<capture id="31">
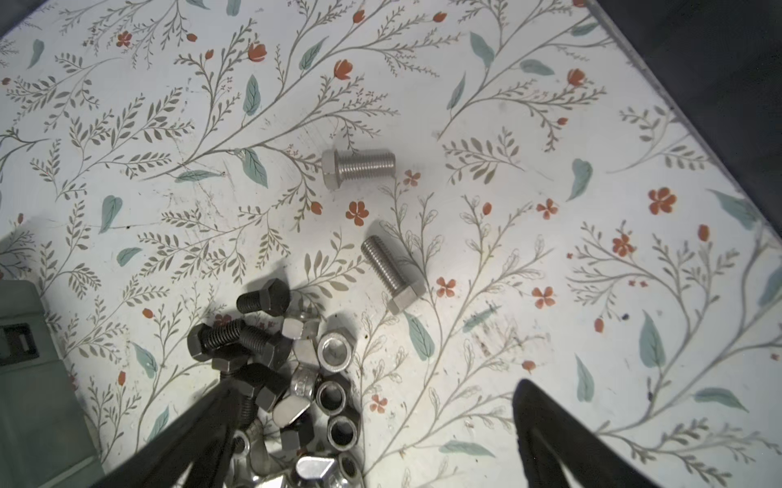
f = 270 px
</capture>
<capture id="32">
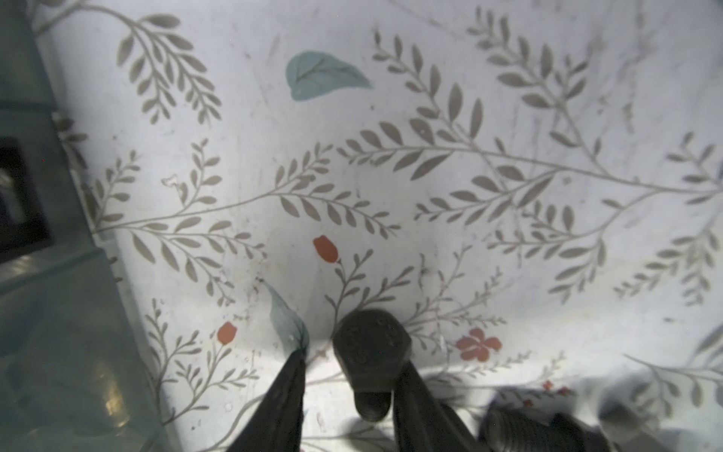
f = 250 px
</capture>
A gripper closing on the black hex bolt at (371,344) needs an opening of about 22mm.
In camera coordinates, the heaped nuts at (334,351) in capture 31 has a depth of 185mm.
